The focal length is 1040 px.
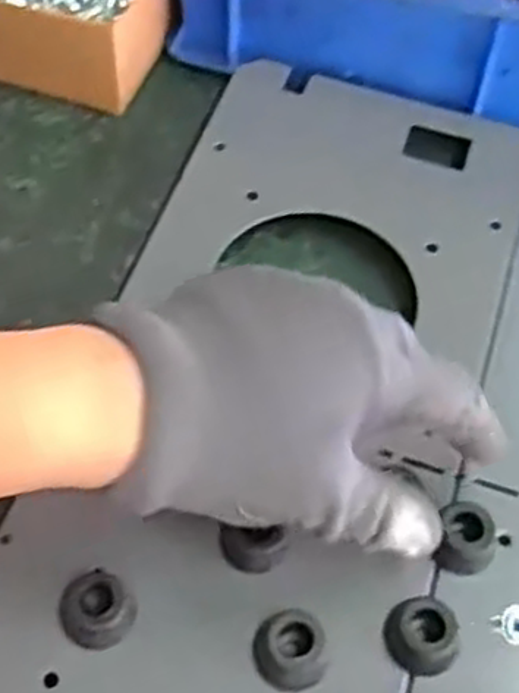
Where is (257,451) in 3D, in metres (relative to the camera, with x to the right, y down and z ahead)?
(-0.001, 0.030, 0.303)

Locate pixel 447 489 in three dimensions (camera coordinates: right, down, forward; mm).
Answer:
(70, 53, 393)

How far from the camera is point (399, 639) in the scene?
353 mm

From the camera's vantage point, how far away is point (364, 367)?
319 millimetres

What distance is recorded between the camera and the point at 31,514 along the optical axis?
37.6cm

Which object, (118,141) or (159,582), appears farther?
(118,141)

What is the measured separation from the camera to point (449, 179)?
1.546 feet

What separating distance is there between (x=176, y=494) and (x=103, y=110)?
0.261 m

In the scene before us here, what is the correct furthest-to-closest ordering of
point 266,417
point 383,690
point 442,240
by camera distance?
point 442,240
point 383,690
point 266,417

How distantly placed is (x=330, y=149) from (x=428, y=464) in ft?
0.522

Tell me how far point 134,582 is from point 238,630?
0.039 meters

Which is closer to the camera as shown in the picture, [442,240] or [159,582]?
[159,582]

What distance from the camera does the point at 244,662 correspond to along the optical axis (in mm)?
353

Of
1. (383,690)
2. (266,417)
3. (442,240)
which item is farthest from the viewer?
(442,240)

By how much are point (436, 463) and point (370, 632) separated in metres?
0.071

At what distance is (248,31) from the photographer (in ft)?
1.631

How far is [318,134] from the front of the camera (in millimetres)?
481

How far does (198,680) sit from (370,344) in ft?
0.412

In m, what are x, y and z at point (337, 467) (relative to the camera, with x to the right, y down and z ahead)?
(0.023, 0.036, 0.316)

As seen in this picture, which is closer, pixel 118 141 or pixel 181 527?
pixel 181 527

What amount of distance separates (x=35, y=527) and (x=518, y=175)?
266mm

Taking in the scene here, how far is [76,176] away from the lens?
48.4cm

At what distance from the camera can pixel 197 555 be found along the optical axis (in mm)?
369
